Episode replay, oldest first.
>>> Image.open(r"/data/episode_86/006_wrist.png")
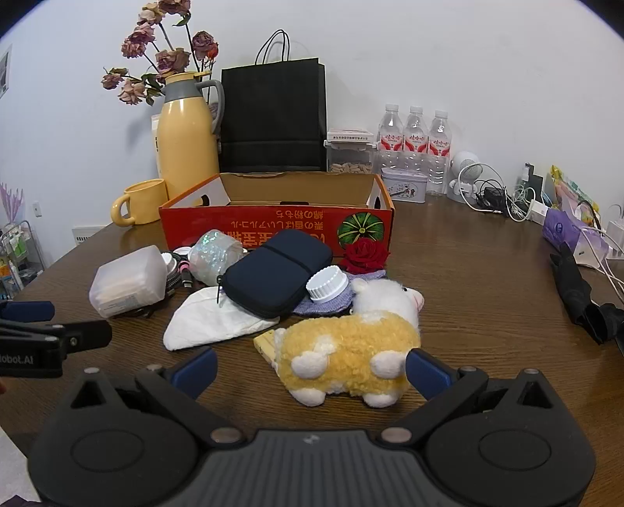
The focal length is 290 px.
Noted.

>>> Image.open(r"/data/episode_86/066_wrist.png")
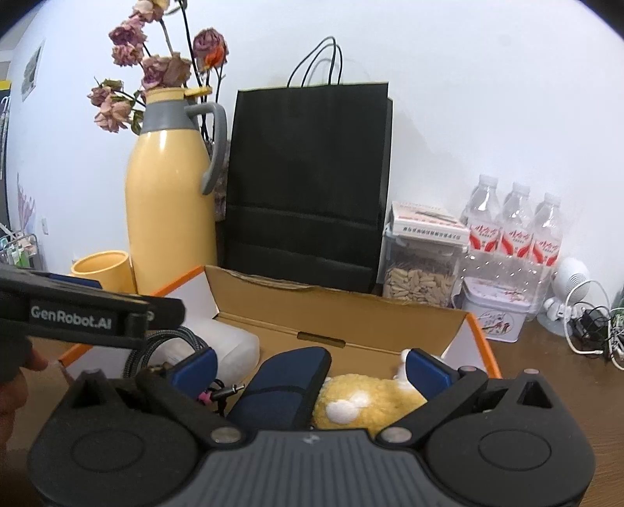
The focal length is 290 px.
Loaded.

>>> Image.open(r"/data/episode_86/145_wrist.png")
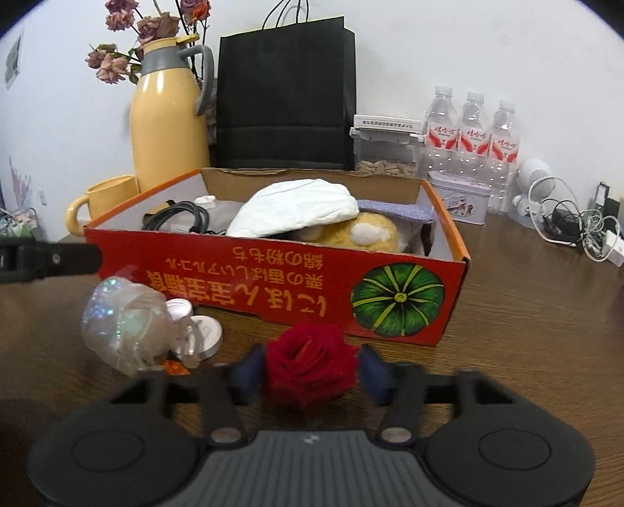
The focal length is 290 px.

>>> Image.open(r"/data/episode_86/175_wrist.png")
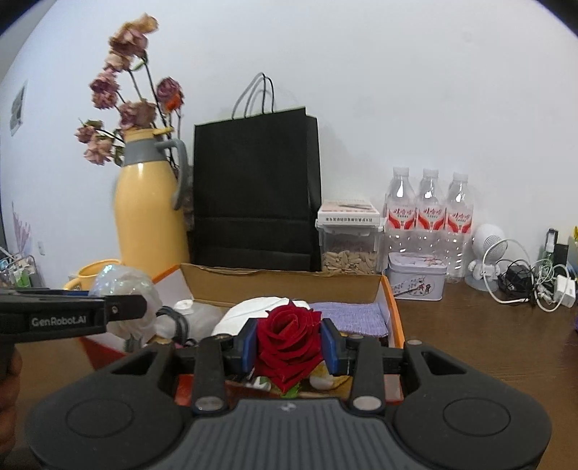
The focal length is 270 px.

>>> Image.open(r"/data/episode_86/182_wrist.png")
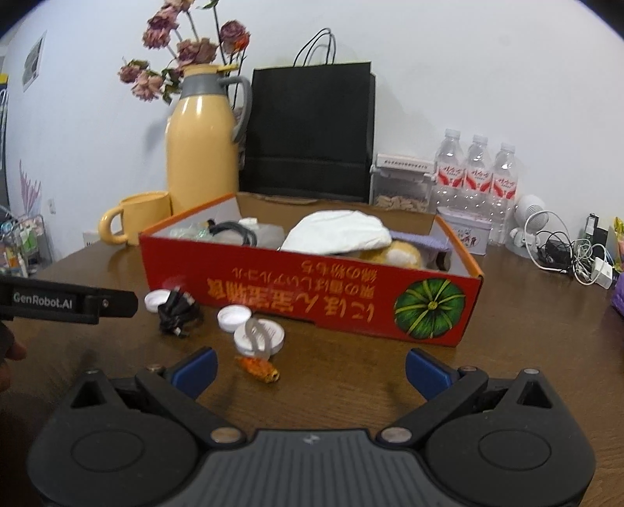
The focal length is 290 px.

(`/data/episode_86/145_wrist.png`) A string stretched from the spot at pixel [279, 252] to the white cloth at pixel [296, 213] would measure 0.067 m.
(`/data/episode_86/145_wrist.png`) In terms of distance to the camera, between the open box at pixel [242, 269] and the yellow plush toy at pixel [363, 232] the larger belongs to the yellow plush toy.
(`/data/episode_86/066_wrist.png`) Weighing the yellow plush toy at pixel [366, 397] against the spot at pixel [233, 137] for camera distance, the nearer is the yellow plush toy at pixel [366, 397].
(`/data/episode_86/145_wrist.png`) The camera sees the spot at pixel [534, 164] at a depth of 0.380 m.
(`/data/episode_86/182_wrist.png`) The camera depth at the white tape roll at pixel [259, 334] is 0.224 m.
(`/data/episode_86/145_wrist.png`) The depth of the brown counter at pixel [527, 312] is 0.221 m.
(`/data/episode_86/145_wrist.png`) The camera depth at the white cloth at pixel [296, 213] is 0.229 m.
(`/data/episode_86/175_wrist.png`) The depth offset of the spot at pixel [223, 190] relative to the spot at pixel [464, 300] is 0.098 m.
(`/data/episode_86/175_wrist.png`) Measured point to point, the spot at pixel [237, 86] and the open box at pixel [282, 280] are 0.473 m apart.
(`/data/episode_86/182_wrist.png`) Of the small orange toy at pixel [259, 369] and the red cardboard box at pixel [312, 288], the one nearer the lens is the small orange toy.
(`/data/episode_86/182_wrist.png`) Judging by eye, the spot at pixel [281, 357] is 0.218 m from the camera.
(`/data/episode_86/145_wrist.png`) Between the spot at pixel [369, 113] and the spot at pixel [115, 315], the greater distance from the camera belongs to the spot at pixel [369, 113].
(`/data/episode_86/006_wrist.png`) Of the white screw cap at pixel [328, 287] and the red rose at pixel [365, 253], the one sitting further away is the red rose.
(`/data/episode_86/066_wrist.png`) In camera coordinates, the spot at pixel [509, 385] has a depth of 0.072 m.
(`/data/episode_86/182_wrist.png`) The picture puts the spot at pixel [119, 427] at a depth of 0.049 m.
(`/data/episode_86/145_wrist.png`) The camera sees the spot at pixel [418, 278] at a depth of 0.162 m.
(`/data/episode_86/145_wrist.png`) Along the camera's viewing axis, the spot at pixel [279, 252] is 0.174 m out.
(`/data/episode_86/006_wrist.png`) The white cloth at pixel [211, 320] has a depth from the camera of 0.257 m.
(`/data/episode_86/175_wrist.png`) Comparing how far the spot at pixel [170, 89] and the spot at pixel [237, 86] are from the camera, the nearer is the spot at pixel [170, 89].
